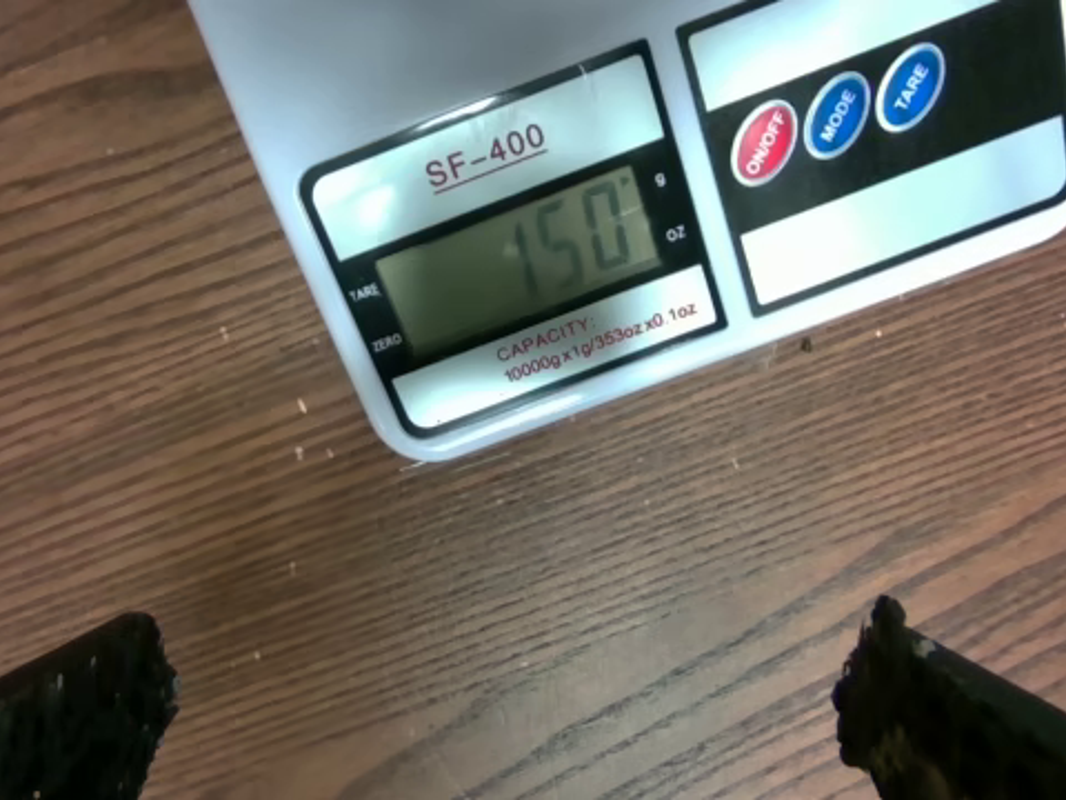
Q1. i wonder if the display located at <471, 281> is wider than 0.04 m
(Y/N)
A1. N

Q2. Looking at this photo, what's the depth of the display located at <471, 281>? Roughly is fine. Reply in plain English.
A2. The estimated depth of the display located at <471, 281> from the camera is 14 cm.

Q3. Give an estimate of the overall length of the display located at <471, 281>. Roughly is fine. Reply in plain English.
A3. The longest measurement of the display located at <471, 281> is around 5 cm.

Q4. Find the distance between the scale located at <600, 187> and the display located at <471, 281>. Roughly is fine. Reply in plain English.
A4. The distance separating the scale located at <600, 187> and the display located at <471, 281> is roughly 3 cm.

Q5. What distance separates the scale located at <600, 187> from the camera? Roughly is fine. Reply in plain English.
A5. The range from the camera to the scale located at <600, 187> is 14 cm.

